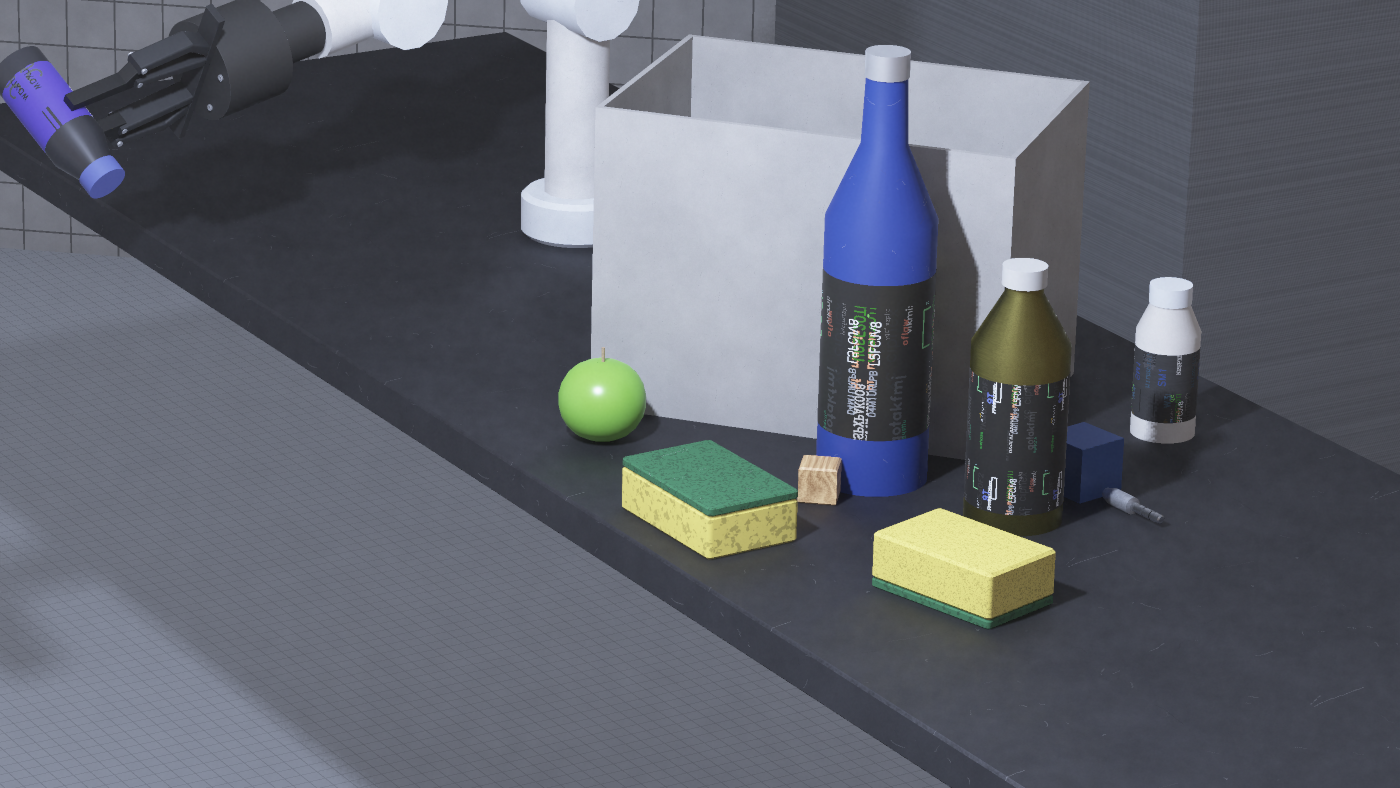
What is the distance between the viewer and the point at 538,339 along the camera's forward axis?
3556 mm

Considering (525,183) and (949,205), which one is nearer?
(949,205)

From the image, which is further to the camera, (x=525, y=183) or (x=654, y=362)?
(x=525, y=183)

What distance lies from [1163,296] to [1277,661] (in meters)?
0.407

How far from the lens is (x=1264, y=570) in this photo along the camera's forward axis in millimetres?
3169

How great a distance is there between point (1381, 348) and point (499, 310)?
1588 millimetres

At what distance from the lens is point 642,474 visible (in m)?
3.211

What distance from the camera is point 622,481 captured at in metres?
3.235

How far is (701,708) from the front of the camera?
464.7 cm

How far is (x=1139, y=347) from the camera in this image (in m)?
3.375

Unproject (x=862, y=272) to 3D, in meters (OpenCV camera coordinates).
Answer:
(0.108, -0.081, 3.223)

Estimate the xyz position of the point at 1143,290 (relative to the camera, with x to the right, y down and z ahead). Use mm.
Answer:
(442, -103, 4845)

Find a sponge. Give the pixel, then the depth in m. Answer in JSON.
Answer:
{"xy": [963, 568], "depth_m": 3.064}

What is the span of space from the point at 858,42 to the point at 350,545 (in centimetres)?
78.0

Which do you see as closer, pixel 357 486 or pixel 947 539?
pixel 947 539

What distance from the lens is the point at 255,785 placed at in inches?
175.48

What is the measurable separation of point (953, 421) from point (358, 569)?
5.594 ft

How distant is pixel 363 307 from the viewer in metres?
3.613
